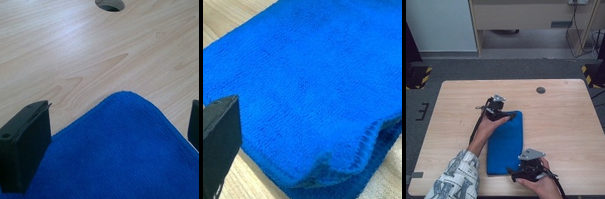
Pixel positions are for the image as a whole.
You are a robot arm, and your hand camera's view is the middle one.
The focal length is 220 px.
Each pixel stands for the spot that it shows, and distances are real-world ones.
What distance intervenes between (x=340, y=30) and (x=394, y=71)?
5.5cm

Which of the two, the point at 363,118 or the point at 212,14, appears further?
the point at 212,14

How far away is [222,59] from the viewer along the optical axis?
16.2cm

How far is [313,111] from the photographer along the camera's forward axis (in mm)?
120

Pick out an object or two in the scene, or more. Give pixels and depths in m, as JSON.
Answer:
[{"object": "blue cloth", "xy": [352, 67], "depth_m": 0.142}]

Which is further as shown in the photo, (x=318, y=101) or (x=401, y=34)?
(x=401, y=34)

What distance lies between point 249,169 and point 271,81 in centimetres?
5.5

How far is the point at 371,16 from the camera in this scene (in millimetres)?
170

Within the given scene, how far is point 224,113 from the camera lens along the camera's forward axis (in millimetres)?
78

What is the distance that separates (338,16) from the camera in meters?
0.17

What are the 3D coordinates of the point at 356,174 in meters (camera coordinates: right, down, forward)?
(0.024, 0.033, 0.098)

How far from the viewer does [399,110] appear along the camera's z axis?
11.3 centimetres

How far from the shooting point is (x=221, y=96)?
13.9cm

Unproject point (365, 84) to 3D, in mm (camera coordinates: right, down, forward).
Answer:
(37, -9, 130)

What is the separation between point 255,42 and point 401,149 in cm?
12.5

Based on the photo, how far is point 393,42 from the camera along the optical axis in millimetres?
153

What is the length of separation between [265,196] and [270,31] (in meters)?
0.12

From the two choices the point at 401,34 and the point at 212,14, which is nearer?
the point at 401,34
